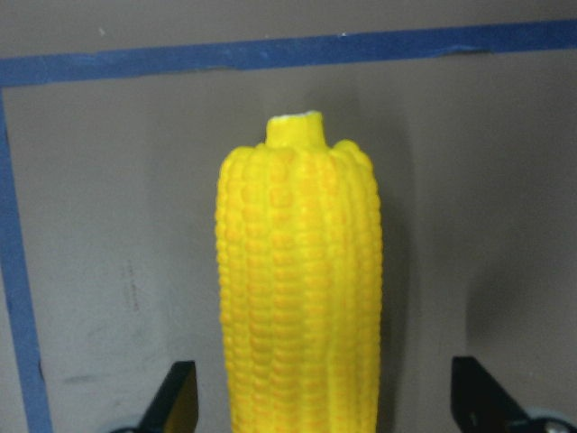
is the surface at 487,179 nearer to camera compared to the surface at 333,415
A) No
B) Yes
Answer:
A)
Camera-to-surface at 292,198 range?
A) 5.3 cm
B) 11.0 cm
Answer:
B)
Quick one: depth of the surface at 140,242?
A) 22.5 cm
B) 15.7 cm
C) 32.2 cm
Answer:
B)
